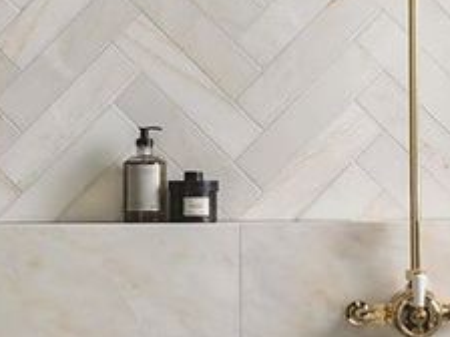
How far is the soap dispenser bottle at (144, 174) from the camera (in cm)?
289.1
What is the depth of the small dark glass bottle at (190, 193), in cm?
287.9
